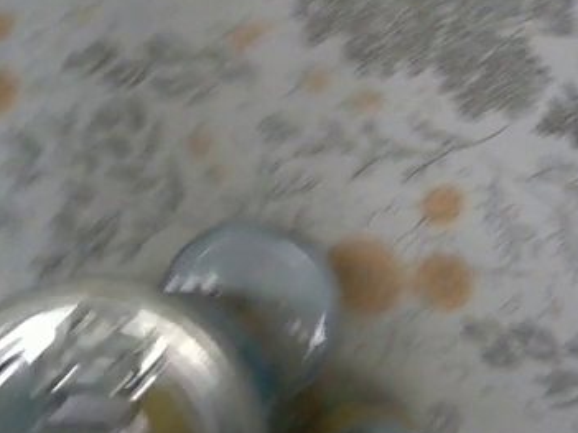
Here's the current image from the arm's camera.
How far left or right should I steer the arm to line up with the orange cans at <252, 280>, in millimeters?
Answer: left by 17 millimeters
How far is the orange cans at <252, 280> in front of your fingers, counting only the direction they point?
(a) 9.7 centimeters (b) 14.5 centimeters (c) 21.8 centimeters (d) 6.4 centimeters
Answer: b
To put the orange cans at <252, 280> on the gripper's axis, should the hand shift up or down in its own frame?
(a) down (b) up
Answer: a
